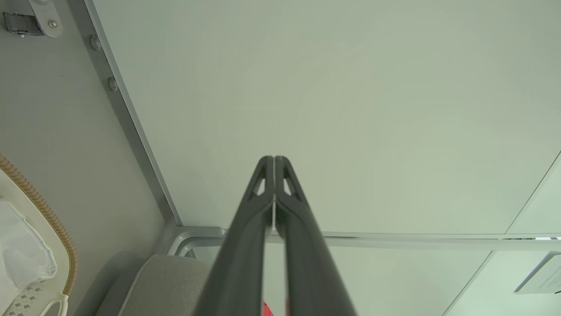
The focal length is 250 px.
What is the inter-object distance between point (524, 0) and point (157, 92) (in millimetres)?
770

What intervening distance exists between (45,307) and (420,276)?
110.3cm

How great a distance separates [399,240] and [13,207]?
0.98 m

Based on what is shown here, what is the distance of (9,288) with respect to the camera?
340 mm

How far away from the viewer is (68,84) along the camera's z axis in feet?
1.67

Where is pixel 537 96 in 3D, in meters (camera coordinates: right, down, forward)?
(0.545, -0.129, 0.516)

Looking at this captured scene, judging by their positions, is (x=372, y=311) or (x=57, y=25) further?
(x=372, y=311)

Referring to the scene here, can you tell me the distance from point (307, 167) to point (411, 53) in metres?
0.37

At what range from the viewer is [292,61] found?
0.54 metres

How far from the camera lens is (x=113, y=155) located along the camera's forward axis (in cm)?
65.0

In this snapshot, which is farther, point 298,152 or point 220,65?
point 298,152

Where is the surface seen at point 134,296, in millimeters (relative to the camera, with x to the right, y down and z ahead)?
(-358, 341, 580)

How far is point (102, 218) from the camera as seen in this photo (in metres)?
0.61

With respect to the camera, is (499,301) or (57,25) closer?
(57,25)

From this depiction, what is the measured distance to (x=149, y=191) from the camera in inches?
32.05

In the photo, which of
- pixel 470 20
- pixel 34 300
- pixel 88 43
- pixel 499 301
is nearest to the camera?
pixel 34 300

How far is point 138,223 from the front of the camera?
29.74 inches

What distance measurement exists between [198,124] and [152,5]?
28.5 centimetres

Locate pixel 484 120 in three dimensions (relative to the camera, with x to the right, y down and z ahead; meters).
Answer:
(0.460, -0.085, 0.561)

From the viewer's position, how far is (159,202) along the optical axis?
2.896 ft

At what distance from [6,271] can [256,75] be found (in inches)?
22.41

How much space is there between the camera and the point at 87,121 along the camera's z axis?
0.56 meters

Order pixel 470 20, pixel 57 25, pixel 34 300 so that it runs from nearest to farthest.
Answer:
1. pixel 34 300
2. pixel 57 25
3. pixel 470 20
